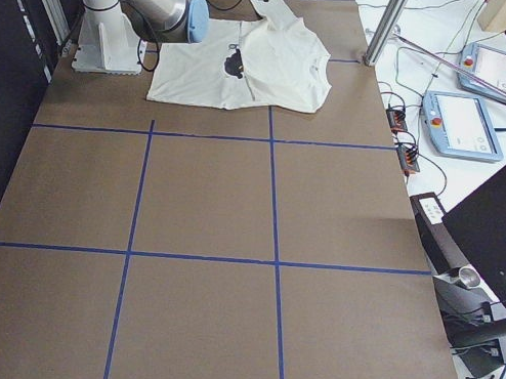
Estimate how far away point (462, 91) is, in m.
1.499
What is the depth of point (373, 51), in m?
1.384
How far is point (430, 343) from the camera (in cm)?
89.4
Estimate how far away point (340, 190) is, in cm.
113.6
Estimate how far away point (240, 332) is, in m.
0.911
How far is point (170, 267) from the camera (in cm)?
100.0
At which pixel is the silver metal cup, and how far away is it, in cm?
(466, 277), 106.8 cm
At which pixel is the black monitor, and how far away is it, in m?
(490, 226), 0.875 m
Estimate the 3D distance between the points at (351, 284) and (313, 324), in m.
0.149
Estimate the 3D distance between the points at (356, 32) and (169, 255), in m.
1.186
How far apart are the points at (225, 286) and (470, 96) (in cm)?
121.9
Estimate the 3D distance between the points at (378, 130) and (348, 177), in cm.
22.9
